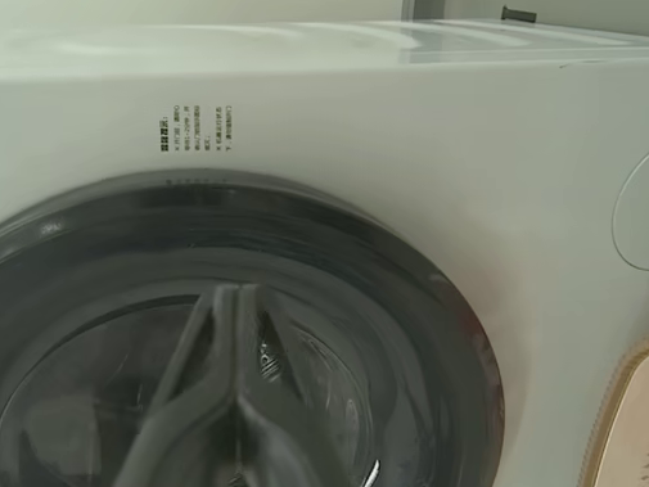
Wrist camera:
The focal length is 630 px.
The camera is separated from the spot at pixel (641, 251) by 52.4 centimeters.
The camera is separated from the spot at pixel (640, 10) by 66.7 centimeters.
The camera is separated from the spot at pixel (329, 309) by 46.6 centimeters.
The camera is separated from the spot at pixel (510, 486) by 57.9 centimeters.
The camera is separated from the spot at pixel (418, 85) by 43.7 centimeters.
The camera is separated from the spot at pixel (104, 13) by 92.4 centimeters.
